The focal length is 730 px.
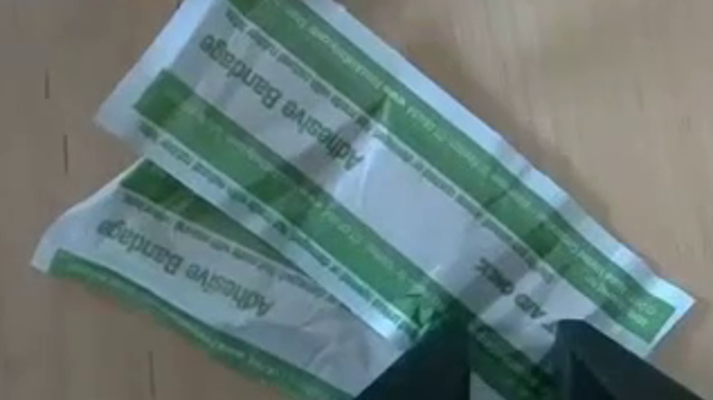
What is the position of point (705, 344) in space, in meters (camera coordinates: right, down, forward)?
(0.053, 0.022, 0.104)

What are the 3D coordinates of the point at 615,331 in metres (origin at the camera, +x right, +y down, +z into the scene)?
(0.039, 0.020, 0.104)

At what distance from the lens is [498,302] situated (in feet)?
0.349

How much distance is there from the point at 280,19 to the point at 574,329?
6.5 centimetres

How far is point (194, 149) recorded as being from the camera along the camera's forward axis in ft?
0.378

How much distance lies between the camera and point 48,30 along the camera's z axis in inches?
4.85

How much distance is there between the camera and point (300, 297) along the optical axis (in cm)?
10.9

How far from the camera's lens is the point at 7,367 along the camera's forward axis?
112 mm

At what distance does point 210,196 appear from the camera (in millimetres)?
114

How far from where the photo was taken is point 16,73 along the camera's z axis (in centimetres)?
12.2

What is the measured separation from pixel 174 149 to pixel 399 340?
1.77 inches

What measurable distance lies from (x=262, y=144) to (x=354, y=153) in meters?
0.014

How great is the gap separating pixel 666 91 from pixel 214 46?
0.072 meters

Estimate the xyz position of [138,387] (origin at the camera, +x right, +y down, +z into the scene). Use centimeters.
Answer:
(-3.2, 2.8, 11.0)

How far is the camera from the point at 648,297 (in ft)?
0.344

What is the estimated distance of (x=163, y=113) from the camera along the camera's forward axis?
0.382ft

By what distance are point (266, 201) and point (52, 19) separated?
0.046 m

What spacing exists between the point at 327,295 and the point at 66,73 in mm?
55
